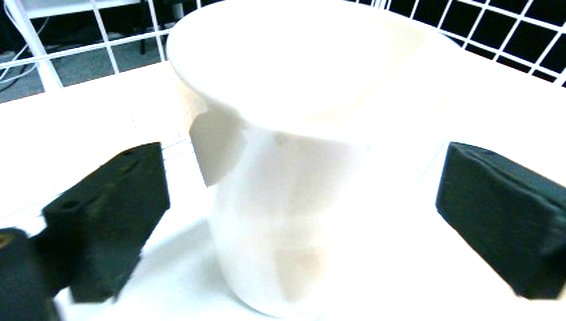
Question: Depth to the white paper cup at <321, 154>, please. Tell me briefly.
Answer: About 5.0 cm.

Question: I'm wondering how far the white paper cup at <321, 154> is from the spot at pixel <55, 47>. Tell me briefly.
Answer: roughly 212.4 cm

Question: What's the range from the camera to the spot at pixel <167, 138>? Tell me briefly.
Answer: Roughly 21.5 cm from the viewpoint.

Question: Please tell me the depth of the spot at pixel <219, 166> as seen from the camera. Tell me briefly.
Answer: 6.3 cm or so.

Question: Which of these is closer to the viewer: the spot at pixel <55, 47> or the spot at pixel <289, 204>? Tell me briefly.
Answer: The spot at pixel <289, 204> is closer.

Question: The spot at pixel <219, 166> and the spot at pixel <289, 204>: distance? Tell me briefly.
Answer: I'd say 1.8 cm.

